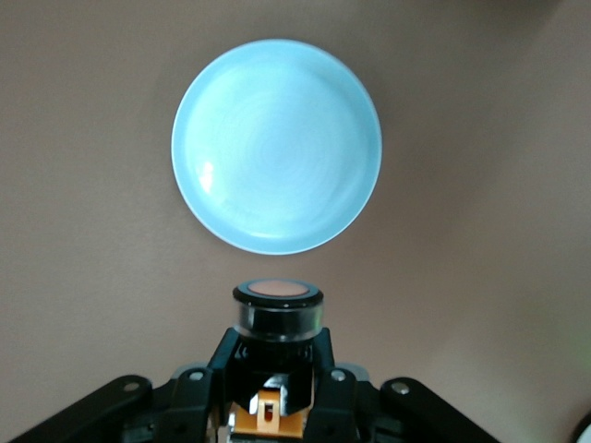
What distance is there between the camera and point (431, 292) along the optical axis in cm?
39.1

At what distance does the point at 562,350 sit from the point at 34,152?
0.61m

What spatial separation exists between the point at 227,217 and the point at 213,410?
235mm

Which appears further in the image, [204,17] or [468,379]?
[468,379]

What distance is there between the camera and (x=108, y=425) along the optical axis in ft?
0.32

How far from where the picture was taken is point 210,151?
0.32 metres

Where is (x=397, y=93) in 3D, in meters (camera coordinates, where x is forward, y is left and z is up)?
(0.334, -0.093, 0.124)

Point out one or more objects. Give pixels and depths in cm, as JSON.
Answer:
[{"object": "orange switch", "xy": [277, 309], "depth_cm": 12.8}]

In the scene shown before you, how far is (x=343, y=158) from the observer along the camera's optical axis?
13.24 inches

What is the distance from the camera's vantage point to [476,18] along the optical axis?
0.33m

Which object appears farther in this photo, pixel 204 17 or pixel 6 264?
pixel 6 264

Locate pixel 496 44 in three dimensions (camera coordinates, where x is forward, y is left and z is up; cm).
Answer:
(33.6, -18.7, 17.1)

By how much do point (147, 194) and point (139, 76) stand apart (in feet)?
0.33

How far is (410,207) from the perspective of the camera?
36.3cm

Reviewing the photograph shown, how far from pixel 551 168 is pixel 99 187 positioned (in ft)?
1.48

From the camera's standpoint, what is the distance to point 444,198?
0.37 meters

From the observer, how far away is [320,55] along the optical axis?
0.30 meters

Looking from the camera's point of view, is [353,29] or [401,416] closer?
[401,416]
